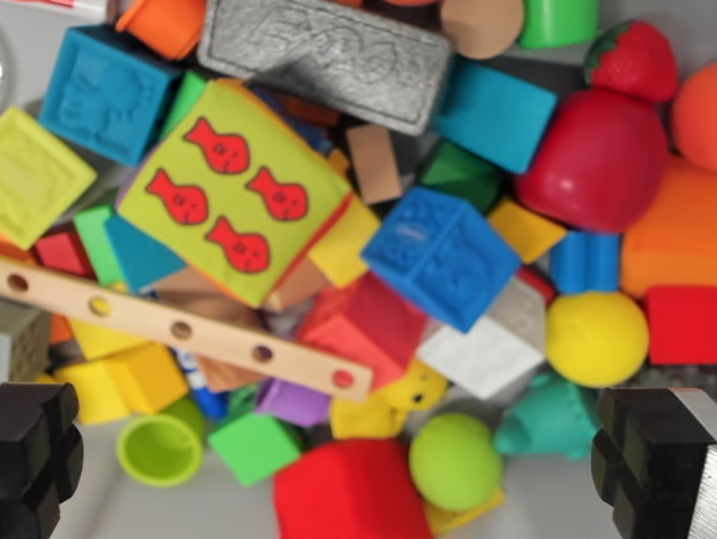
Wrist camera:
Query: Measure the straight-line distance from the blue cube at (442, 255) to the fish block at (234, 185). Use a full sentence.
Result: In the real scene, the blue cube and the fish block at (234, 185) are separated by 11.3 centimeters, point to point.
Query: 2 centimeters wide hole, the grey eraser pass or not
(Y/N)
Result: N
Query: Length of the grey eraser? Use a full sentence.
Result: End to end, the grey eraser spans about 12.7 centimeters.
Query: For the log: distance between the holed wooden bar at (152, 319) and the red apple at (591, 160)? Use a full sentence.
Result: Measured in 3D, the distance from the holed wooden bar to the red apple is 26.9 centimeters.
Query: What's nearer the camera in this picture, the grey eraser or the red block at (352, 494)? Use a full sentence.
Result: Of the grey eraser and the red block at (352, 494), the one in front from the camera's view is the grey eraser.
Query: what is distance between the red block at (352, 494) and the grey eraser at (324, 50)
Reply in plain English.
Result: Straight-line distance, the red block at (352, 494) to the grey eraser: 26.4 centimeters.
